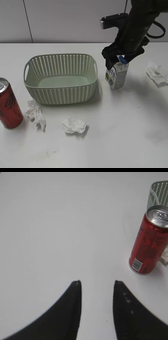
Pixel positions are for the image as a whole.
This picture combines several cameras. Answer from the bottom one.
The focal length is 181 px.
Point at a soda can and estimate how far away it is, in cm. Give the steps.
Position in the image: (153, 244)
Edge pixels: (138, 231), (165, 247)
Span in pixels = √((165 − 138)² + (247 − 231)²) = 31 px
Real span ≈ 5.2 cm
Distance = focal length × real span ÷ span in pixels = 181 × 5.2 ÷ 31 = 30.4 cm
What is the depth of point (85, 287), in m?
0.35
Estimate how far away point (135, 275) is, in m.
0.37
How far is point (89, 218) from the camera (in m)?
0.48
